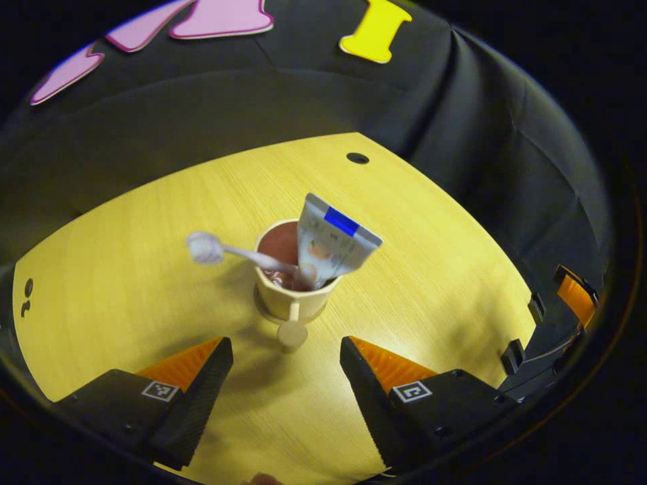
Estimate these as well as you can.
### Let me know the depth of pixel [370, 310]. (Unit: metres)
0.283

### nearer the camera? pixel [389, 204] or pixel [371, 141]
pixel [389, 204]

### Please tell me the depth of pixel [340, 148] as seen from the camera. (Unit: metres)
0.526

